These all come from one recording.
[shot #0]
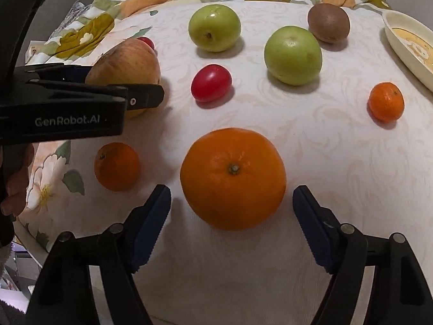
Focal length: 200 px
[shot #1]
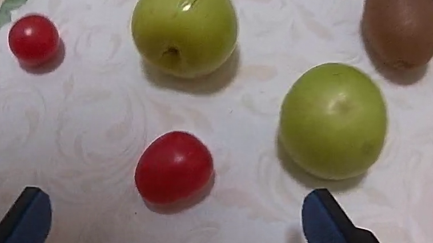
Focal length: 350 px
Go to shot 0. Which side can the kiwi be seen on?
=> right
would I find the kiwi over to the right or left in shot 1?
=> right
